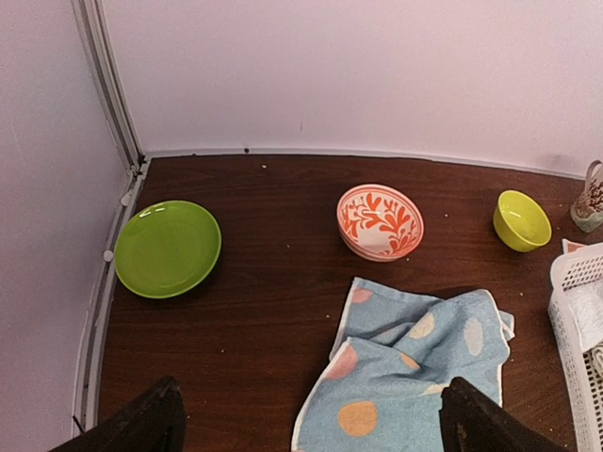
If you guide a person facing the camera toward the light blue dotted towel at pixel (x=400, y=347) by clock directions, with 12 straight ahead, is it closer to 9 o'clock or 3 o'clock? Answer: 9 o'clock.
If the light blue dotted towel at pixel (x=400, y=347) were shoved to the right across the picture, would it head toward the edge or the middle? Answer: The edge.
